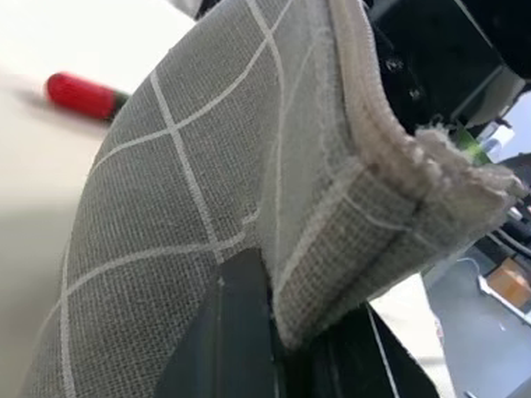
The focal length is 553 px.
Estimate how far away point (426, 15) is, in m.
0.166
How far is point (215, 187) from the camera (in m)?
0.116
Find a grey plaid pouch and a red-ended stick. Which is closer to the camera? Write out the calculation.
Grey plaid pouch: at (205, 246), depth ≈ 10.8 cm
Red-ended stick: at (82, 94), depth ≈ 28.7 cm
Compare the depths: 10.8 < 28.7
Closer: grey plaid pouch
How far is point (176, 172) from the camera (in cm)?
12.3
